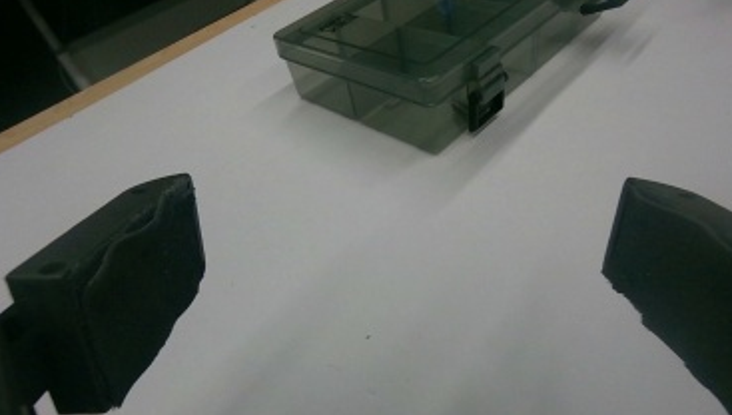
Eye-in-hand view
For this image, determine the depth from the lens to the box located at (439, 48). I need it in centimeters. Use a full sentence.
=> From where the picture was taken, the box located at (439, 48) is about 23.9 cm away.
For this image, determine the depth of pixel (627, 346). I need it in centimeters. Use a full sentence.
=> From where the picture was taken, pixel (627, 346) is about 14.6 cm away.
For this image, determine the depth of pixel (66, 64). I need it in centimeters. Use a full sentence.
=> From where the picture was taken, pixel (66, 64) is about 143.2 cm away.
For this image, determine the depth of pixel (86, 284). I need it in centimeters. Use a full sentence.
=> From where the picture was taken, pixel (86, 284) is about 6.2 cm away.
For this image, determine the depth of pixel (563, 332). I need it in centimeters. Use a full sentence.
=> From where the picture was taken, pixel (563, 332) is about 15.4 cm away.
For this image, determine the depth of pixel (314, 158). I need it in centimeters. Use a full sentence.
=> From where the picture was taken, pixel (314, 158) is about 25.8 cm away.
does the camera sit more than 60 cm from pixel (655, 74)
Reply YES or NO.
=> NO.
